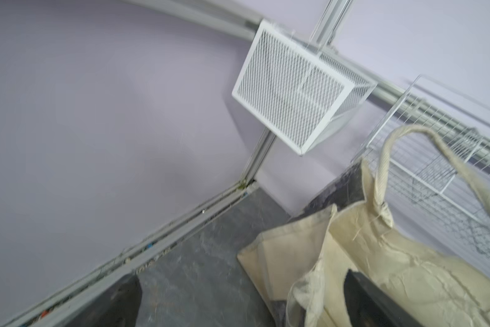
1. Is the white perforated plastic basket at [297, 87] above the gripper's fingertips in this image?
Yes.
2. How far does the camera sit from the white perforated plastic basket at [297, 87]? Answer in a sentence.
I'd say 26.3 cm.
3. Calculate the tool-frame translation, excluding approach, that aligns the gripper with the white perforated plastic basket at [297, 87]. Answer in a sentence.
Move 7.9 cm right and 5.4 cm up.
